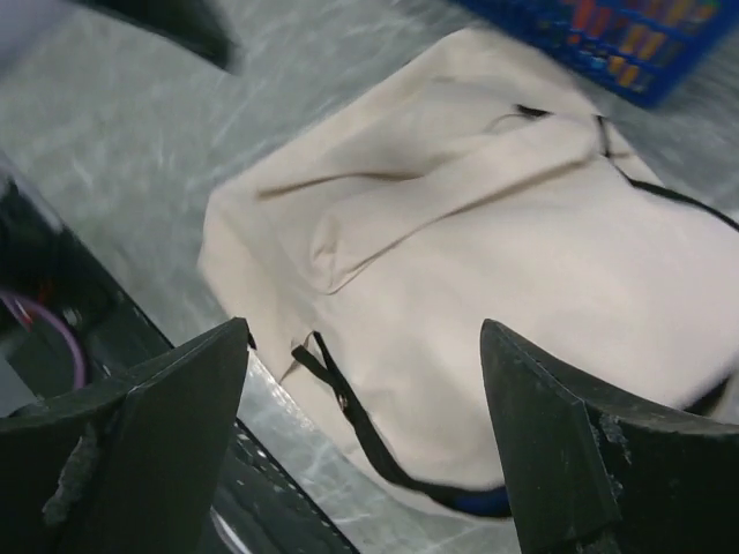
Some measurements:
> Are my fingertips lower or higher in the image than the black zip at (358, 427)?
higher
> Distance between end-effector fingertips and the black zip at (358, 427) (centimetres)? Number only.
14.6
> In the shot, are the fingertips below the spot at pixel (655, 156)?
yes
